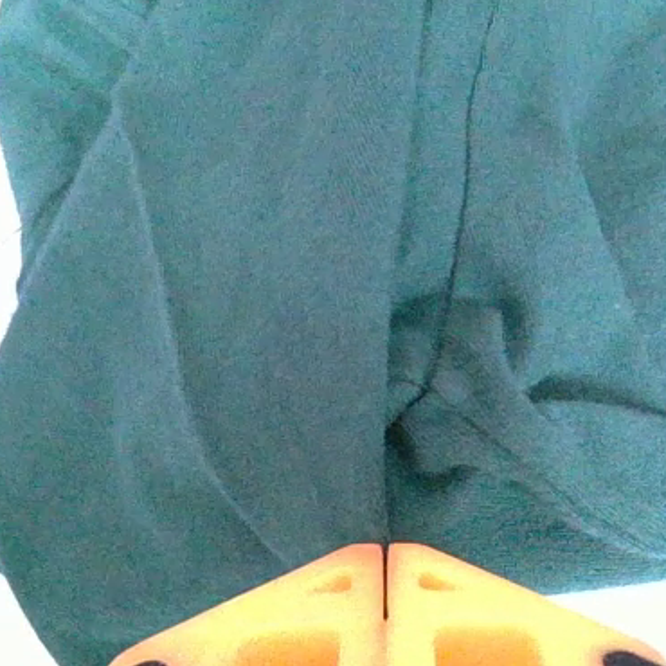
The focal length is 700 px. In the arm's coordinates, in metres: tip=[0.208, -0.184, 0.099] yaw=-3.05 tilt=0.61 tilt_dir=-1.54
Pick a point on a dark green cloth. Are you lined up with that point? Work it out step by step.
Dark green cloth: pixel (492, 225)
Spot straight below the gripper: (367, 507)
Gap right in the image ≈ 0.028 m
Gap up in the image ≈ 0.065 m
Image right, in the arm's axes = (cos(yaw), sin(yaw)) = (cos(-3.05), sin(-3.05)) = (-0.996, -0.091)
Image up, in the arm's axes = (-sin(yaw), cos(yaw)) = (0.091, -0.996)
Move = gap right × image right + gap up × image up = 0.028 × (-0.996, -0.091) + 0.065 × (0.091, -0.996) = (-0.022, -0.067) m
Target = tip + move = (0.208, -0.184) + (-0.022, -0.067) = (0.186, -0.251) m
Length of the move = √((-0.022)² + (-0.067)²) = 0.071 m
Lined up (within 0.02 m)? 0.071 ≥ 0.02, so no
